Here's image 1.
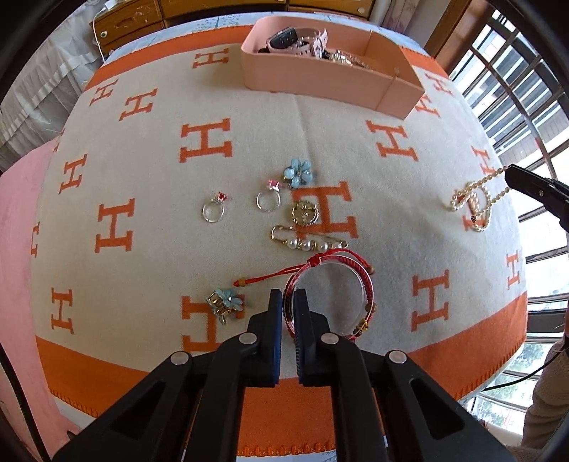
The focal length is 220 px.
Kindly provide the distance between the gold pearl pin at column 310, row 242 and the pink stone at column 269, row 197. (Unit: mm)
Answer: 43 millimetres
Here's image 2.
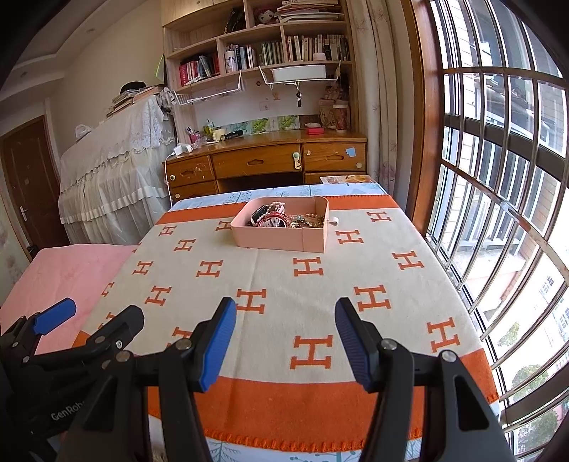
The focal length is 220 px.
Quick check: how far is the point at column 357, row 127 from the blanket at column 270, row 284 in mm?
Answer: 1129 millimetres
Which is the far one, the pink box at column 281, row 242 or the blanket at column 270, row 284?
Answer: The pink box
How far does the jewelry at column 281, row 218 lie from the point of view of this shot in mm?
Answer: 412 millimetres
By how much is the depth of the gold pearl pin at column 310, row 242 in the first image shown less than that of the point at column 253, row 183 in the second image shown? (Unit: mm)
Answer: 1098 millimetres
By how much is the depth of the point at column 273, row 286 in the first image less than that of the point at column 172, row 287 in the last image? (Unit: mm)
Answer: 197 millimetres
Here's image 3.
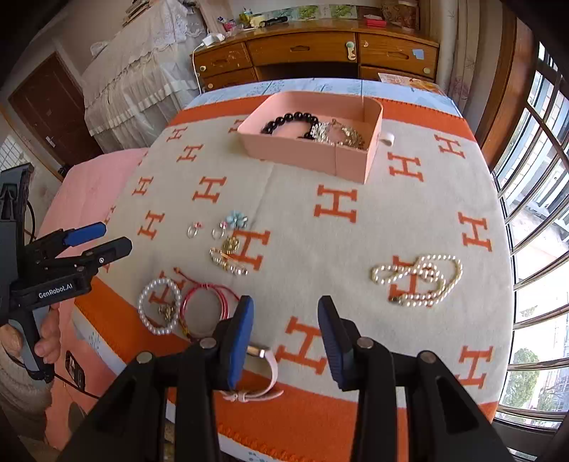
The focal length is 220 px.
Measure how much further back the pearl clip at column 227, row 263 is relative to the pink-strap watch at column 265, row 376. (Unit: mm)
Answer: 56 millimetres
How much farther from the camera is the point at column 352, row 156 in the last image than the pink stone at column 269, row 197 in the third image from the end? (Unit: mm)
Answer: 50 millimetres
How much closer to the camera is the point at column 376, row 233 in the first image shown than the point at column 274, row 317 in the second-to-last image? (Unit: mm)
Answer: 123 millimetres
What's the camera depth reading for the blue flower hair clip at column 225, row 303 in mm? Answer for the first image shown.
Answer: 138 millimetres
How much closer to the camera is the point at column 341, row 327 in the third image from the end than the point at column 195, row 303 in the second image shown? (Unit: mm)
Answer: 168 millimetres
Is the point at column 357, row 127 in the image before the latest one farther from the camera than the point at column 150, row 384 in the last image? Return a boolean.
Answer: True
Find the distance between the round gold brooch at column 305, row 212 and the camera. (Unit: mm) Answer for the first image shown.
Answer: 150 millimetres
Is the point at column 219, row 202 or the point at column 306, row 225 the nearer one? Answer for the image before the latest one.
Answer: The point at column 306, row 225
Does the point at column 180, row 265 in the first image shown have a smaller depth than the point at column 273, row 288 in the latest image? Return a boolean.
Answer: True
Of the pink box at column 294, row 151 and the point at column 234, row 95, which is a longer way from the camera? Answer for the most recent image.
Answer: The point at column 234, row 95
